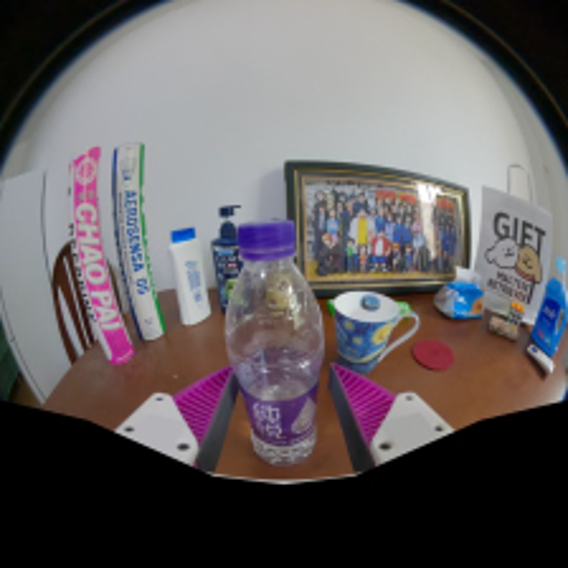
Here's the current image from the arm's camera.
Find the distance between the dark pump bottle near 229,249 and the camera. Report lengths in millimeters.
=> Roughly 430 mm.
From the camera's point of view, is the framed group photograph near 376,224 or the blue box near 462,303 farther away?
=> The farther one is the framed group photograph.
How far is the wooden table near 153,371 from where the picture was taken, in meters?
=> Its depth is about 0.297 m.
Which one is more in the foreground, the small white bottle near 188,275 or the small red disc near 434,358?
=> Going with the small red disc.
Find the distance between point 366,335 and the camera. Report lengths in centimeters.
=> 25.8 cm from the camera.
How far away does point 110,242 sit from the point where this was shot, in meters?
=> Point 110,242 sits about 0.546 m away.
